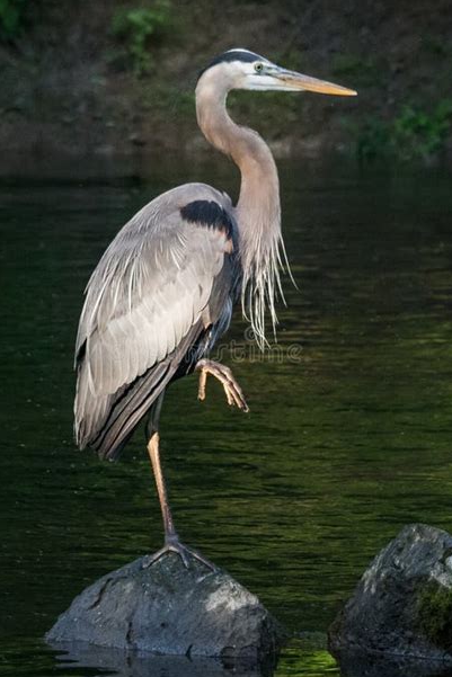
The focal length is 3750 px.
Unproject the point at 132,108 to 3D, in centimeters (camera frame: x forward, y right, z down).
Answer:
(4956, -124, -304)

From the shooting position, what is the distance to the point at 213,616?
593 inches

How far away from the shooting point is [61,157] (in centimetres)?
4746

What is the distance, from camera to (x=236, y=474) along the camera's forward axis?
2020 centimetres

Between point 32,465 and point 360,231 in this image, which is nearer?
point 32,465

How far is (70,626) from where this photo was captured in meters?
15.3

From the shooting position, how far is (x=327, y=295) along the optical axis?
3119 cm

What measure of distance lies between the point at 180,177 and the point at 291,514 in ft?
79.2

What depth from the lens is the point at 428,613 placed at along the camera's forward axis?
14.7 m

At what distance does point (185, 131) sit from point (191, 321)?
108 feet

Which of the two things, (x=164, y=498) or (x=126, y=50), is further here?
(x=126, y=50)

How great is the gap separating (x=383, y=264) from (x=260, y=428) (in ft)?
37.3

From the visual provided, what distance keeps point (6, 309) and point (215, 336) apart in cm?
1301

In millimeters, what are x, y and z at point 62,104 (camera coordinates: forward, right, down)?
(49121, -2141, -3072)

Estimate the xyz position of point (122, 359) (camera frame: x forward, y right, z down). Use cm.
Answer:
(1648, -46, 9)

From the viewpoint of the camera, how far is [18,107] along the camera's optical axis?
160 feet

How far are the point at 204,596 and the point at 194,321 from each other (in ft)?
5.74

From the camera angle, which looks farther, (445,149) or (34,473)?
(445,149)

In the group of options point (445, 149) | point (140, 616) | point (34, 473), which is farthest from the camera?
point (445, 149)

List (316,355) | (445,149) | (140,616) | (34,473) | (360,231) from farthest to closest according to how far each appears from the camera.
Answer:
1. (445,149)
2. (360,231)
3. (316,355)
4. (34,473)
5. (140,616)

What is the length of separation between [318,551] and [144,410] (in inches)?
59.8

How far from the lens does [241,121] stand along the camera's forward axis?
159 feet

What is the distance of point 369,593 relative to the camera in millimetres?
14837
